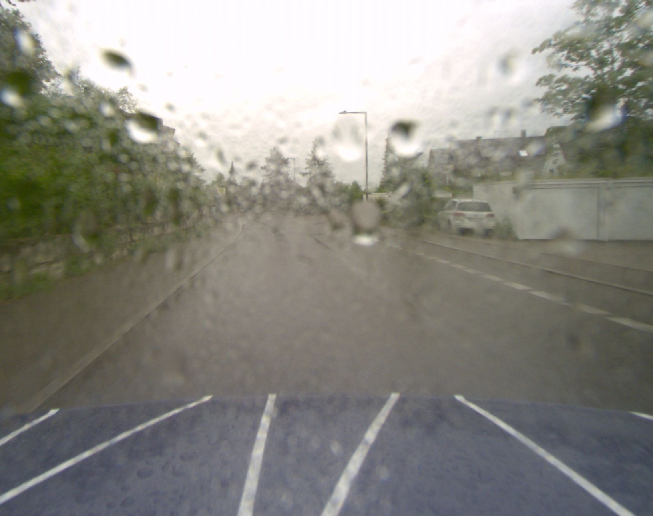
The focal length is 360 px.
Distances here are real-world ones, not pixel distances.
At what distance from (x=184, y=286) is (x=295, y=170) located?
147ft

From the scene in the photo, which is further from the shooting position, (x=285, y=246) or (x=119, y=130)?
(x=119, y=130)

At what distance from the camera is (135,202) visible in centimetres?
1194

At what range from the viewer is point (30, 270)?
6.10 metres

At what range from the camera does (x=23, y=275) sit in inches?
234

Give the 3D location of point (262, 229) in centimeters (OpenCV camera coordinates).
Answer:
(-488, -213, 2639)

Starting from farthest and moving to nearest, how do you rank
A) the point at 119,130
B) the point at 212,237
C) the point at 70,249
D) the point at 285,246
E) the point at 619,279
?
the point at 119,130, the point at 212,237, the point at 285,246, the point at 619,279, the point at 70,249

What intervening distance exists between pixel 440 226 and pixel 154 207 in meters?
13.6

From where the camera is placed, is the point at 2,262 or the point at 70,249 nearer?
the point at 2,262

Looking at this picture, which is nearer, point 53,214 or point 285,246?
point 53,214

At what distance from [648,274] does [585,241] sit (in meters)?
8.28

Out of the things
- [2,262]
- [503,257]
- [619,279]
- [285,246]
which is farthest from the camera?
[285,246]

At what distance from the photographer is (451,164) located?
53.5 m

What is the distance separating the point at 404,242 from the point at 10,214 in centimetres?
1285

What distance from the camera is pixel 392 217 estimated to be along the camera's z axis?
23.5 metres

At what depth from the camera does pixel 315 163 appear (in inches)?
1981

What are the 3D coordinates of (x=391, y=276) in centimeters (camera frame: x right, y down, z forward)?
(136, 38, 865)

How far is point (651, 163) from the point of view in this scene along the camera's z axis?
16.6 metres

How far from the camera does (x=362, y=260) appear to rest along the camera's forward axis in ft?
35.8

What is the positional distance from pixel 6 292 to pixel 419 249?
37.0ft

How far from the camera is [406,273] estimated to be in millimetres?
8866

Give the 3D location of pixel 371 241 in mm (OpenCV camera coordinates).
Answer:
(1729, -773, 15957)

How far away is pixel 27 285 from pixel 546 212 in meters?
17.1
